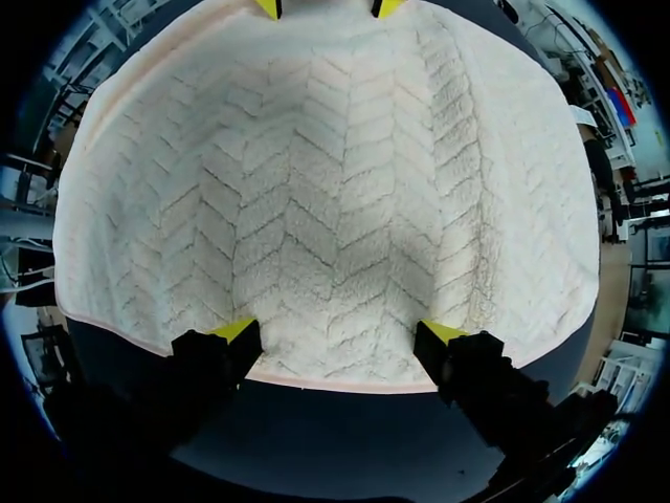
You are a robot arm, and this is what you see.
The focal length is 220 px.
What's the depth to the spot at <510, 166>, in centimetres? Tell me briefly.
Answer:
From the lens, the spot at <510, 166> is about 10.8 centimetres away.
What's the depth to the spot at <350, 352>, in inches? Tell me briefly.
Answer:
The spot at <350, 352> has a depth from the camera of 4.1 inches.
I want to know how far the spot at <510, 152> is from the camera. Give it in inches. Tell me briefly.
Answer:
In this image, the depth of the spot at <510, 152> is roughly 4.3 inches.
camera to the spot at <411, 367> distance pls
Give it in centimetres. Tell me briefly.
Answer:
The camera sees the spot at <411, 367> at a depth of 10.5 centimetres.
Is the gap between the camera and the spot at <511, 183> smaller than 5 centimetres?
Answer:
nope
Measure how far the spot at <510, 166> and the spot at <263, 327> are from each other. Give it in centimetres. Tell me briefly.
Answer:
The distance separating the spot at <510, 166> and the spot at <263, 327> is roughly 18.2 centimetres.
